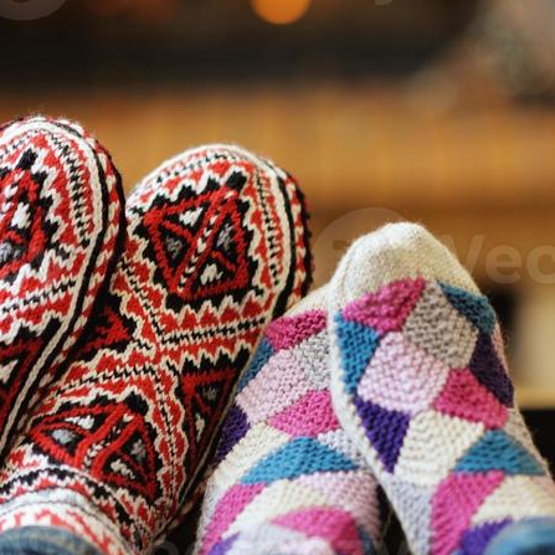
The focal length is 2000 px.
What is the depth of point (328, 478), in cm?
89.6
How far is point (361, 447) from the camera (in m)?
0.91
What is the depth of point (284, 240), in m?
1.05
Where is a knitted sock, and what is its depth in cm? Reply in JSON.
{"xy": [159, 358], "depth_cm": 100.6}
